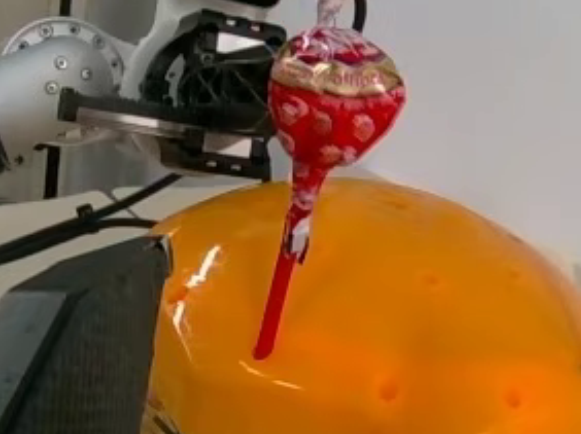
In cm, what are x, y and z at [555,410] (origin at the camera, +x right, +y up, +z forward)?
(6.3, -4.6, 19.0)

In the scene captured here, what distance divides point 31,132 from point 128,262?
26.8cm

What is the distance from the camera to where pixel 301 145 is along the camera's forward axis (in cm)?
16.0

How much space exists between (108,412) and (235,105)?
222 millimetres

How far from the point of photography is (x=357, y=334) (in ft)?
0.64

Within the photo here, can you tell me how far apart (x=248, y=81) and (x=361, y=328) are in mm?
135

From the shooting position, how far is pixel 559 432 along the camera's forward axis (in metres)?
0.19

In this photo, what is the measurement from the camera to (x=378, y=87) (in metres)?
0.16

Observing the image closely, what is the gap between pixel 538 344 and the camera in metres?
0.20

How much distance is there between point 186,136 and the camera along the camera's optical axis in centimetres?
29.6

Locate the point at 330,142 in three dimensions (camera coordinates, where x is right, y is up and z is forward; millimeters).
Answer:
(8, 14, 158)

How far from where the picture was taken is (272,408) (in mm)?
188

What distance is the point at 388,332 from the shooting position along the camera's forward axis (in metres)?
0.19

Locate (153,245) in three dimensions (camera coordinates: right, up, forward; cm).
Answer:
(-1.6, -0.3, 9.8)

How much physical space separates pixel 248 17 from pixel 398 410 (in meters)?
0.20

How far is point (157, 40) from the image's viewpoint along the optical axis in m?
0.32
